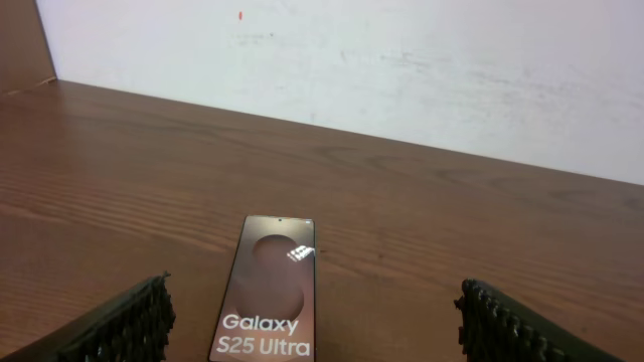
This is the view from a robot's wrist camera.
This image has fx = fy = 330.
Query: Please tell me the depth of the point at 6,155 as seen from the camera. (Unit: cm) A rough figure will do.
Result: about 39 centimetres
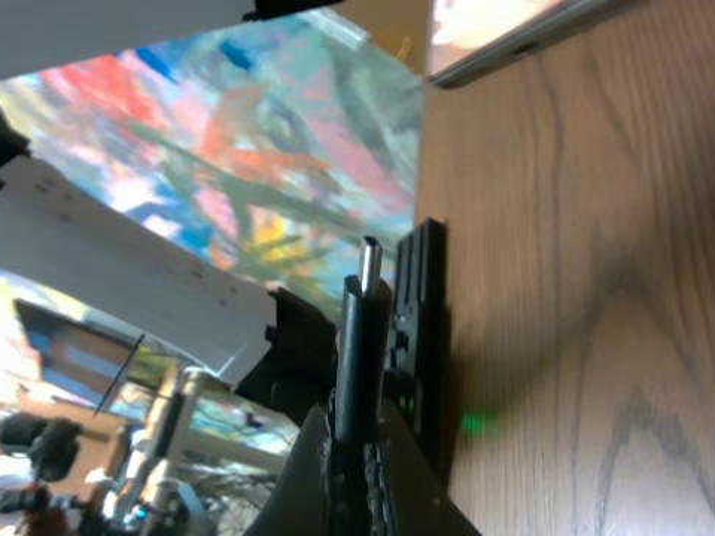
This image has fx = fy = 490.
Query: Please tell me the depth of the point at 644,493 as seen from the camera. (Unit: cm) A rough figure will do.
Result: about 24 centimetres
